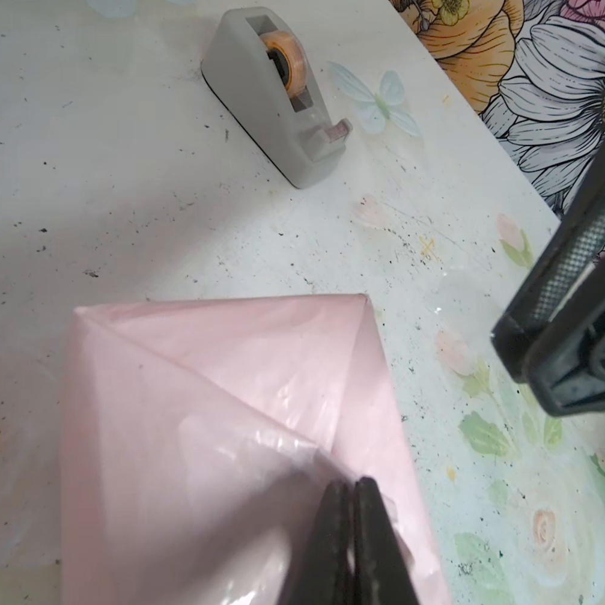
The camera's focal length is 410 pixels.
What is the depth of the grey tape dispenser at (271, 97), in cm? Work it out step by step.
Physical size ≈ 6.5 cm
Opposite edges: (240, 124), (310, 65)
Size in pixels = √((310 - 240)² + (124 - 65)²) = 92 px
Distance from the camera = focal length × physical size / size in pixels = 410 × 6.5 / 92 = 29.0 cm
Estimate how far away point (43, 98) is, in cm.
23.5
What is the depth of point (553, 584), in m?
0.290
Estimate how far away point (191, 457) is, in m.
0.084
